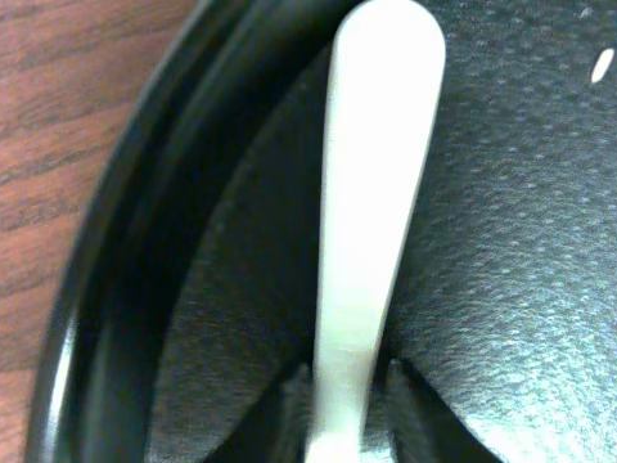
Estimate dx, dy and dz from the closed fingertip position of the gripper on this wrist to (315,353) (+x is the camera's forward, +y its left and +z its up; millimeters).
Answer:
(1, 7, 6)

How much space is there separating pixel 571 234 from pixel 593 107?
2.8cm

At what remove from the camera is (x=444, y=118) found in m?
0.088

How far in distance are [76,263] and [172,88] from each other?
39mm

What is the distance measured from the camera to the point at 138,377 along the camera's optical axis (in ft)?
0.320

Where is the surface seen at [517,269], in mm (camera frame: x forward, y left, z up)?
(90, -47, -9)

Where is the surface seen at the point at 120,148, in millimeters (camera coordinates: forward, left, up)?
(85, 36, 16)

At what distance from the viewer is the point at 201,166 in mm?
89

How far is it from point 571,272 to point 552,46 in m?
0.050

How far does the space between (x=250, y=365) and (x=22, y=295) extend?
5.7 centimetres

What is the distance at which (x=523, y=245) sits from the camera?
3.53 inches

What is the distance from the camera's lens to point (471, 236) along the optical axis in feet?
0.297

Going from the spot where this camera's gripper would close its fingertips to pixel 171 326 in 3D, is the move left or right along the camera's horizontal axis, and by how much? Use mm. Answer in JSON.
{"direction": "left", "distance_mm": 39}

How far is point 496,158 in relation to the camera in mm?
88

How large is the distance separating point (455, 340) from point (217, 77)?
0.076 meters

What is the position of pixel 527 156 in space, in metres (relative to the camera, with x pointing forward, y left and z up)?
(0.088, -0.048, 0.017)

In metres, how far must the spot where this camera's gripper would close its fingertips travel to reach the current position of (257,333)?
0.023

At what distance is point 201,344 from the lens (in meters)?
0.097

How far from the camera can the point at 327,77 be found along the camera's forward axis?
8.8 cm

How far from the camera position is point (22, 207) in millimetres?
103
